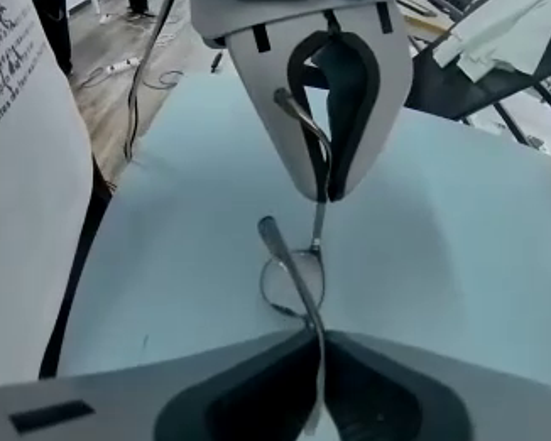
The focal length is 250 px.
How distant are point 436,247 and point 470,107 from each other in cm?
54.3

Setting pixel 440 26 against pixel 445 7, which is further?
pixel 445 7

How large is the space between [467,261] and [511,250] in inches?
3.31

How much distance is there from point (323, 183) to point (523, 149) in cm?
50.9

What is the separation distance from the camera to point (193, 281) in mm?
210

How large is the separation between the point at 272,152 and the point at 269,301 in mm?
160

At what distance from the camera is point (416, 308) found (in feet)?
0.664

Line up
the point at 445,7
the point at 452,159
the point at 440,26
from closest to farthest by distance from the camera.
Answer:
the point at 452,159
the point at 440,26
the point at 445,7

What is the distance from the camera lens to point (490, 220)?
254 millimetres

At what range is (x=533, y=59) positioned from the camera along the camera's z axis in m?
0.329

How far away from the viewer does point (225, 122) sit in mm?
299

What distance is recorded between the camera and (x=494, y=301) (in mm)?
203

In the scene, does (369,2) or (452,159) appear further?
(452,159)

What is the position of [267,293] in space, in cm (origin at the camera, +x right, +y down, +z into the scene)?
(-0.7, 5.9, 20.7)

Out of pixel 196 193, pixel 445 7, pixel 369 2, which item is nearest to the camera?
pixel 369 2

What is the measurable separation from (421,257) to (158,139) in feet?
1.024

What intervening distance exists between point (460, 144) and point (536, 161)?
0.221m

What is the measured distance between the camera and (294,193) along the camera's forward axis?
25.6 centimetres

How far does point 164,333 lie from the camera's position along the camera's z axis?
0.189 metres

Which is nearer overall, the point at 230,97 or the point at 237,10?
the point at 237,10

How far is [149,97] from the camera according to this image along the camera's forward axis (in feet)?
4.083

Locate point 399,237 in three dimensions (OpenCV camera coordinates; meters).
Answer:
(0.125, 0.018, 0.238)

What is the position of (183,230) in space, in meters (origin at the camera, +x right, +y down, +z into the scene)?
(-0.083, 0.009, 0.230)
